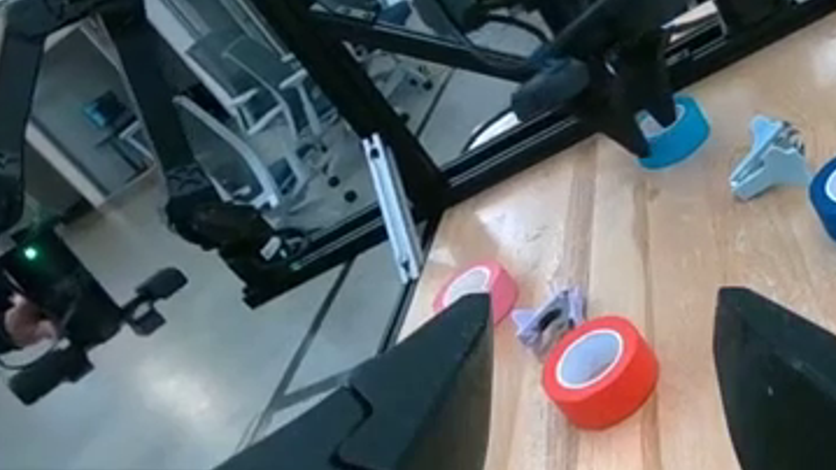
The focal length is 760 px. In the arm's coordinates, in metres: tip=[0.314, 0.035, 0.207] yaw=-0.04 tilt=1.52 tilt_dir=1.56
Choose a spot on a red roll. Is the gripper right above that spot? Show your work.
Red roll: pixel (601, 368)
Where the gripper would land: below the image
Offset right in the image ≈ -0.084 m
Offset up in the image ≈ 0.256 m
Image right, in the arm's axes = (cos(yaw), sin(yaw)) = (cos(-0.04), sin(-0.04)) = (0.999, -0.040)
Image up, in the arm's axes = (-sin(yaw), cos(yaw)) = (0.040, 0.999)
Move = offset right × image right + offset up × image up = -0.084 × (0.999, -0.040) + 0.256 × (0.040, 0.999) = (-0.074, 0.259) m
Goal = tip + move = (0.314, 0.035) + (-0.074, 0.259) = (0.240, 0.294) m
Distance to move = √((-0.074)² + 0.259²) = 0.269 m
Lined up (within 0.02 m)? 0.269 ≥ 0.02, so no
